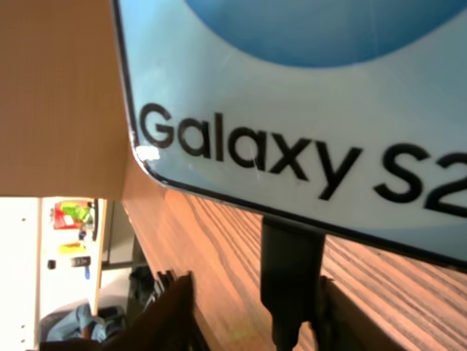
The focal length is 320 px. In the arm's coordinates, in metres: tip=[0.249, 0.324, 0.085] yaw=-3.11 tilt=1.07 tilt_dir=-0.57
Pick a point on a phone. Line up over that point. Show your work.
Phone: at (360, 117)
Going straight down, the gripper lands at: (423, 260)
Error right in the image ≈ 0.054 m (as if seen from straight overhead; perspective puts the point's pixel left of the landing spot)
Error up in the image ≈ 0.038 m
Image right, in the arm's axes = (cos(yaw), sin(yaw)) = (cos(-3.11), sin(-3.11)) = (-1.000, -0.032)
Image up, in the arm's axes = (-sin(yaw), cos(yaw)) = (0.032, -1.000)
Move = error right × image right + error up × image up = 0.054 × (-1.000, -0.032) + 0.038 × (0.032, -1.000) = (-0.053, -0.040) m
Goal = tip + move = (0.249, 0.324) + (-0.053, -0.040) = (0.196, 0.284) m
Length of the move = √((-0.053)² + (-0.040)²) = 0.066 m
Already lined up (within 0.02 m)? 0.066 ≥ 0.02, so no
